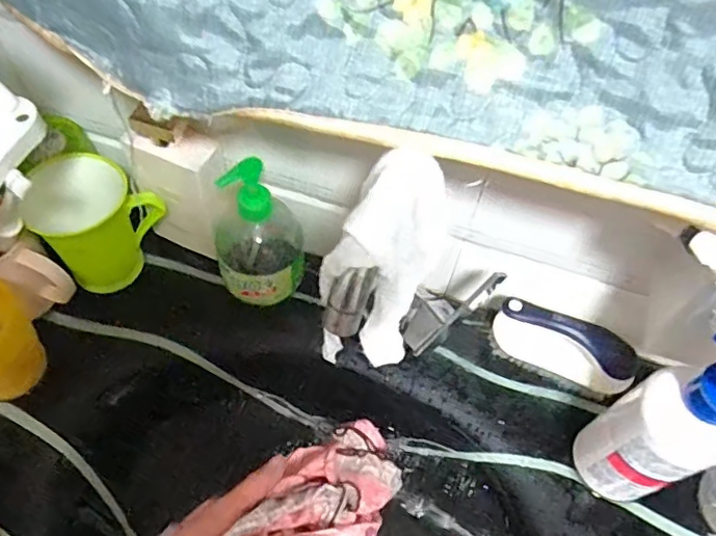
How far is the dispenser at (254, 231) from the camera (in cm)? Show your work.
Opposite edges: (245, 158), (270, 305)
True size ≈ 13.9 cm
Size in pixels = sqrt((270 - 245)^2 + (305 - 158)^2) = 149 px
Focal length ≈ 580 px
Depth = focal length * true size / size in pixels = 580 * 13.9 / 149 = 54.1 cm
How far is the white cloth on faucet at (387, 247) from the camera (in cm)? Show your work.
Opposite edges: (414, 150), (334, 363)
True size ≈ 15.1 cm
Size in pixels = sqrt((414 - 334)^2 + (363 - 150)^2) = 228 px
Depth = focal length * true size / size in pixels = 580 * 15.1 / 228 = 38.4 cm
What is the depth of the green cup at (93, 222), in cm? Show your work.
Opposite edges: (28, 173), (144, 263)
True size ≈ 14.9 cm
Size in pixels = sqrt((144 - 28)^2 + (263 - 173)^2) = 147 px
Depth = focal length * true size / size in pixels = 580 * 14.9 / 147 = 58.8 cm
